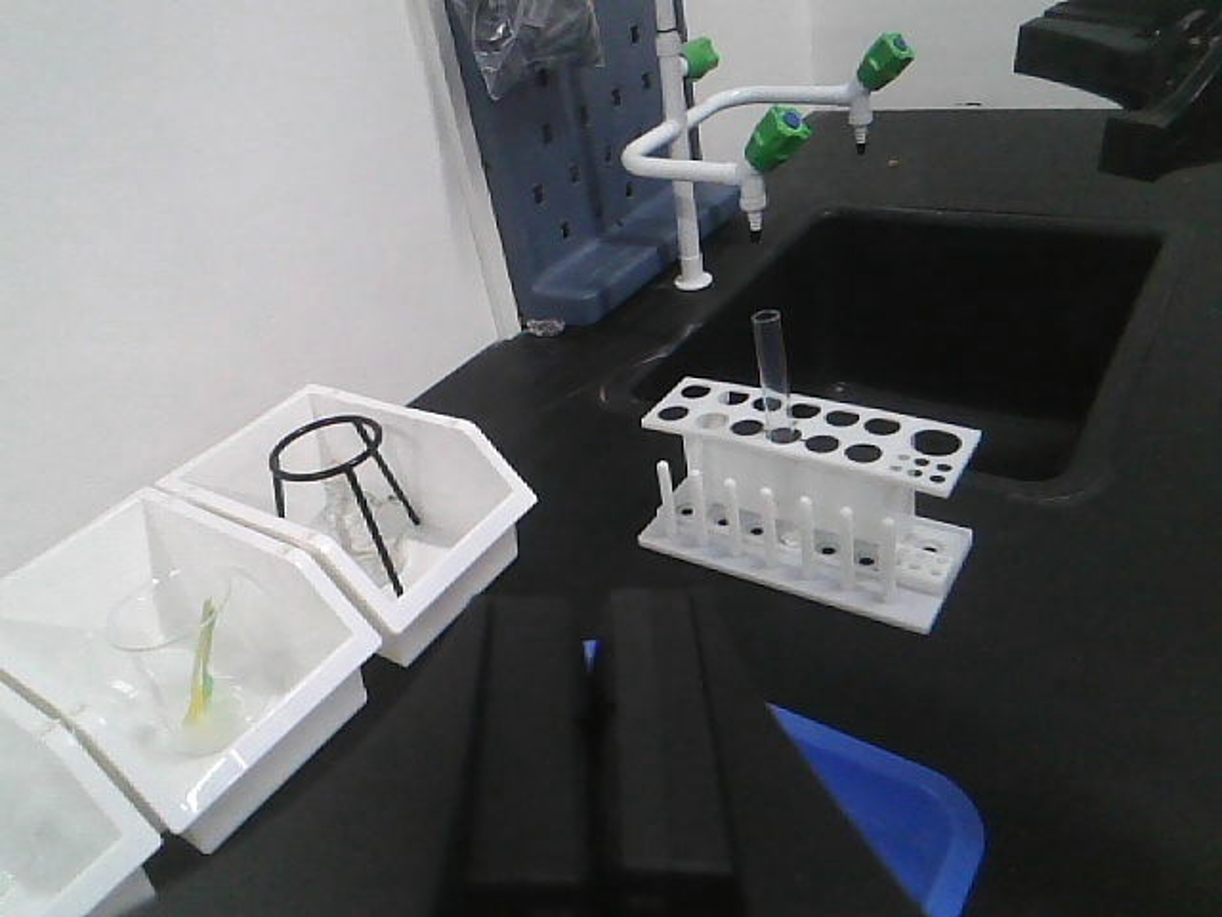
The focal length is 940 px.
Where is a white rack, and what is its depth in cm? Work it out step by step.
Position in the image: (804, 507)
Edge pixels: (783, 590), (824, 399)
Size in the image = sqrt((824 - 783)**2 + (590 - 399)**2) = 195 px
Actual size ~ 13.8 cm
Distance = focal length * actual size / size in the image = 940 * 13.8 / 195 = 66.5 cm
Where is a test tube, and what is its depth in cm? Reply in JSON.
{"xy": [766, 323], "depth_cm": 67.1}
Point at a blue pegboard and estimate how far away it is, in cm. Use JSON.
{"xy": [587, 228], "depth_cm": 111.1}
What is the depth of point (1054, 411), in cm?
100.4
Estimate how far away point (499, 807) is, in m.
0.080
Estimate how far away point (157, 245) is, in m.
0.750
